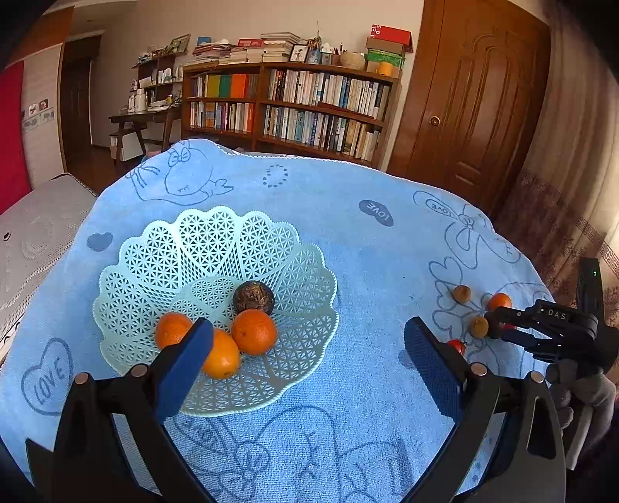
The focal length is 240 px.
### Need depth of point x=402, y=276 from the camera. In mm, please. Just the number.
306

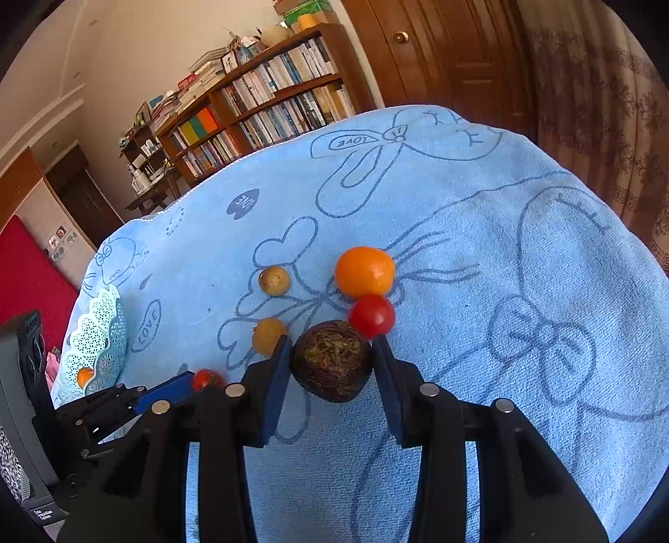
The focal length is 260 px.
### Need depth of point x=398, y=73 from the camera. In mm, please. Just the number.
956

